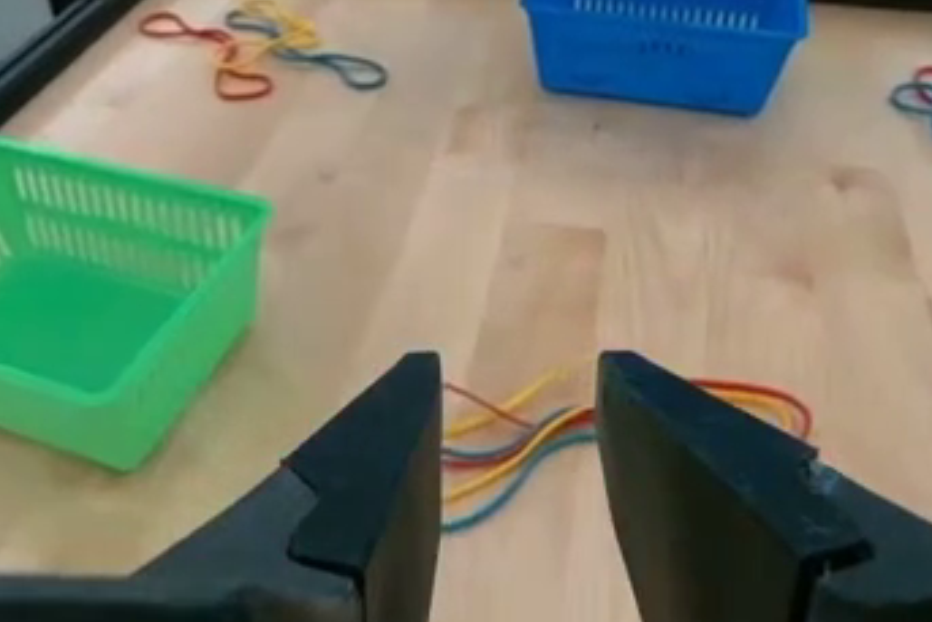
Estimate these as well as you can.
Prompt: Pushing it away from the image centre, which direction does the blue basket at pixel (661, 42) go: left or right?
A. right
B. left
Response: A

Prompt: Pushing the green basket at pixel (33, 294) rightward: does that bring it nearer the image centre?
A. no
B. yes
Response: B

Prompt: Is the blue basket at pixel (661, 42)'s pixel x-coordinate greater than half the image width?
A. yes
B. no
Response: A

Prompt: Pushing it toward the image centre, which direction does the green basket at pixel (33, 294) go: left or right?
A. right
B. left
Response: A

